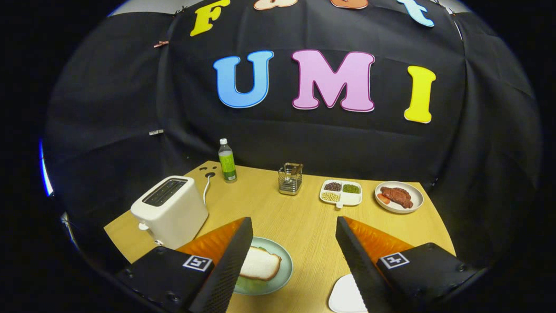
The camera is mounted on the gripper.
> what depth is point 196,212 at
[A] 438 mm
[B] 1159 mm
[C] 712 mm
A
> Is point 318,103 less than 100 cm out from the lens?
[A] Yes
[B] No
A
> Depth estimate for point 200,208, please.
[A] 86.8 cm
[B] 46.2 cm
B
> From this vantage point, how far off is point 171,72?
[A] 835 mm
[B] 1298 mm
A
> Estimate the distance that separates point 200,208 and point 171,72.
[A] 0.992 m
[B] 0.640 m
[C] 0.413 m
A
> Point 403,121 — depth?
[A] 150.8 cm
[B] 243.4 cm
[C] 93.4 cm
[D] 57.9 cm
D
